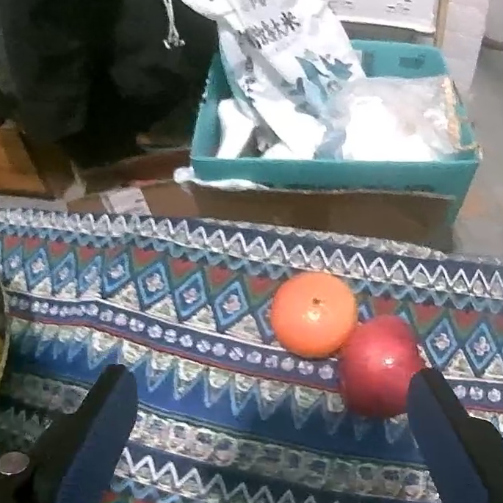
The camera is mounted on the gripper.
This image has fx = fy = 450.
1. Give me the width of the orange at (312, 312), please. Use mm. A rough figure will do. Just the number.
64
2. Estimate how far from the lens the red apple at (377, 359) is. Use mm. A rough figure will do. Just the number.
287
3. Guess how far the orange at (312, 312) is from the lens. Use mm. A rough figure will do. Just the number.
323
